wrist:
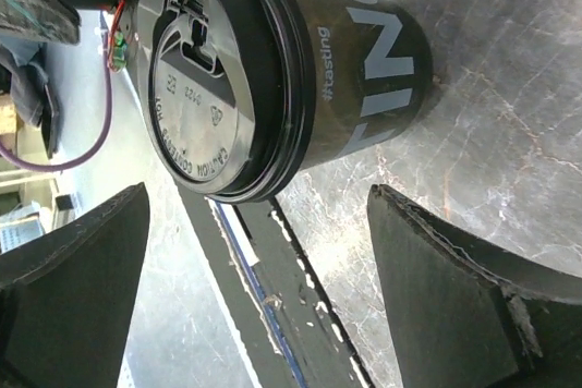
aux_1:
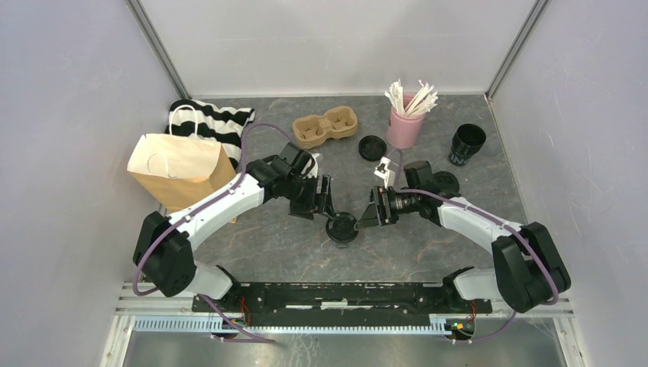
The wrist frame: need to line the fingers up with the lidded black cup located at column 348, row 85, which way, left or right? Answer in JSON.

{"answer": "right"}

